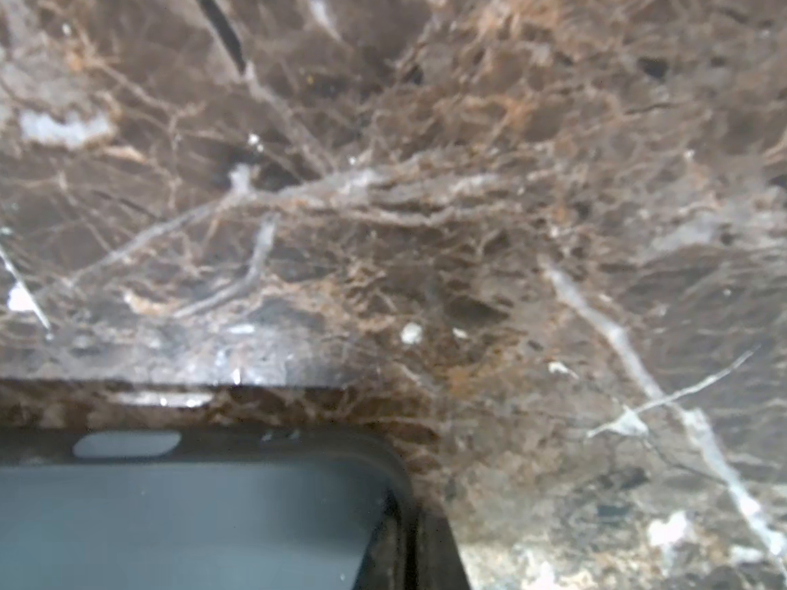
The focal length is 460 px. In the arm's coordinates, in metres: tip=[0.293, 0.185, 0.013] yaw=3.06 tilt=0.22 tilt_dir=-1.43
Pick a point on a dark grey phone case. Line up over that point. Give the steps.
Dark grey phone case: pixel (55, 554)
Where the gripper would land: (409, 520)
Gap right in the picture ≈ -0.075 m
Gap up in the picture ≈ -0.006 m
Picture right, in the arm's axes = (cos(yaw), sin(yaw)) = (cos(3.06), sin(3.06)) = (-0.997, 0.082)
Picture up, in the arm's axes = (-sin(yaw), cos(yaw)) = (-0.082, -0.997)
Move = gap right * picture right + gap up * picture up = -0.075 * (-0.997, 0.082) + (-0.006) * (-0.082, -0.997) = (0.075, 0.000) m
New position = tip + move = (0.293, 0.185) + (0.075, 0.000) = (0.368, 0.185) m
Distance to move = sqrt(0.075^2 + 0.000^2) = 0.075 m
Already lined up (within 0.02 m)? 0.075 >= 0.02, so no
